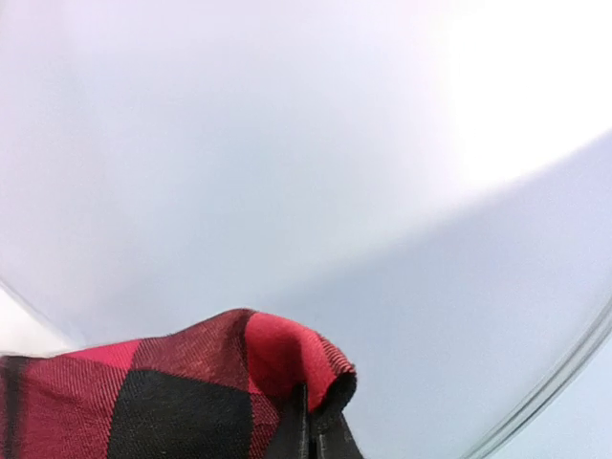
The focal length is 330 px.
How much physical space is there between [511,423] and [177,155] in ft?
2.128

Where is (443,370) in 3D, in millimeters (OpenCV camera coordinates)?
(191, 200, 403)

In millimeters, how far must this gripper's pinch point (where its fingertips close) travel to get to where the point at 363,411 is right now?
438

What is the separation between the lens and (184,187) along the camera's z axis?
367 millimetres

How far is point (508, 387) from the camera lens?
1.314 ft

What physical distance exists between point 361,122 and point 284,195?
0.369 ft

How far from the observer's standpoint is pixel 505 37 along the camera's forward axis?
24.7 cm

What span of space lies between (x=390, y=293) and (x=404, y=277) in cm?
2.5

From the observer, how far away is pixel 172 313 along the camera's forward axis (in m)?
0.440

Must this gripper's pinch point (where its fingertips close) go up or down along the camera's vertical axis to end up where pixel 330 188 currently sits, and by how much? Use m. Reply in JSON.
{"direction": "up", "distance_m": 0.094}

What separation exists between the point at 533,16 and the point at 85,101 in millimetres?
544

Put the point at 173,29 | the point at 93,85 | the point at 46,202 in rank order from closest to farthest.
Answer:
the point at 173,29 → the point at 93,85 → the point at 46,202

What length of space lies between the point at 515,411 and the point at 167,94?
0.687 meters

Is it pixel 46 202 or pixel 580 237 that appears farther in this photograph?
pixel 46 202

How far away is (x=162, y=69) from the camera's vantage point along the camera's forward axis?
0.318 m

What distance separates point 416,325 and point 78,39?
23.14 inches

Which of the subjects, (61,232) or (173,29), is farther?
(61,232)

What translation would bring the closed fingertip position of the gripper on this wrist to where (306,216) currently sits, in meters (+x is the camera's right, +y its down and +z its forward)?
(-0.002, -0.066, 0.261)

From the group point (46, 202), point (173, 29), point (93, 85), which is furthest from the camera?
point (46, 202)

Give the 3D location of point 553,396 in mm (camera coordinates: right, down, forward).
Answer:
(386, 264, 364)

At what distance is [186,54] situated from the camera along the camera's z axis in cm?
30.8

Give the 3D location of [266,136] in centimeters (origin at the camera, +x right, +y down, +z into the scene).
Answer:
(-4.3, -9.6, 33.0)

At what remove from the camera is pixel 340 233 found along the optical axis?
1.165 ft

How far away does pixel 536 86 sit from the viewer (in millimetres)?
258

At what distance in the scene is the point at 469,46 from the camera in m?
0.259

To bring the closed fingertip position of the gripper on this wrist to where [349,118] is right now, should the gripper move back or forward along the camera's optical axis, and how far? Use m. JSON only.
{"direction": "forward", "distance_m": 0.216}
